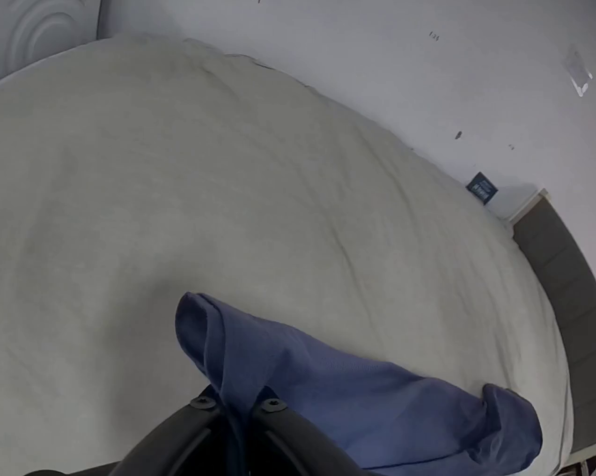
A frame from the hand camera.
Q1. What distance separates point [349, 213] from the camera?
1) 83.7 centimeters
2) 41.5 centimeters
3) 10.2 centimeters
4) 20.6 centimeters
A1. 2) 41.5 centimeters

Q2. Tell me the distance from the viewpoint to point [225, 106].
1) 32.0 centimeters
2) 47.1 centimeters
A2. 2) 47.1 centimeters

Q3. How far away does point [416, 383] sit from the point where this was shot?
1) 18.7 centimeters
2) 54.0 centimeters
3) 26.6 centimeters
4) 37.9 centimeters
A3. 3) 26.6 centimeters

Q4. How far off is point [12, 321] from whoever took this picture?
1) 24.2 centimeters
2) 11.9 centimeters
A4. 2) 11.9 centimeters

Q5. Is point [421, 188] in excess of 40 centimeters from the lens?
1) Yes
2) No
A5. 1) Yes

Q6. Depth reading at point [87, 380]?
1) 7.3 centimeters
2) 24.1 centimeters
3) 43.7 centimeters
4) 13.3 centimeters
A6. 4) 13.3 centimeters

